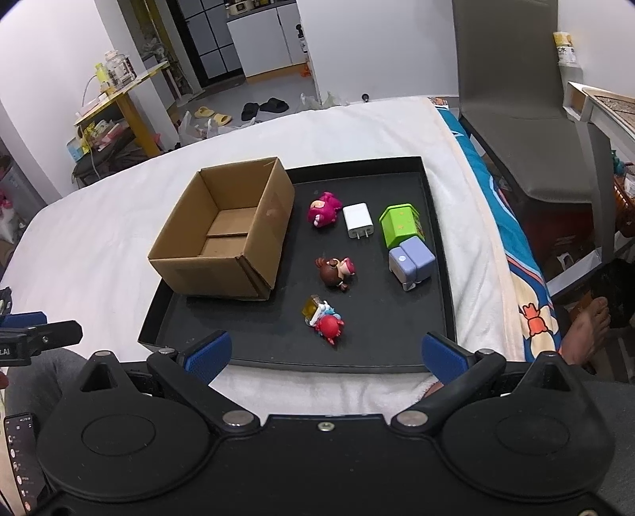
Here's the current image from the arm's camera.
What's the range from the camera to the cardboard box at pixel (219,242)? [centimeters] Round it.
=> Around 46 centimeters
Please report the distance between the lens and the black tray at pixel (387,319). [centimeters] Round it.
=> Around 34 centimeters
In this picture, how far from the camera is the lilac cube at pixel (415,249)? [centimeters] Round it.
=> Around 34 centimeters
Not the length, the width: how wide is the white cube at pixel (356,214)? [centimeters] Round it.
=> Around 4 centimeters
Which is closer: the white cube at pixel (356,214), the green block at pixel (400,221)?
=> The green block
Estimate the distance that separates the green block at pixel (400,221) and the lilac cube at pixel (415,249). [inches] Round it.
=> Around 2 inches
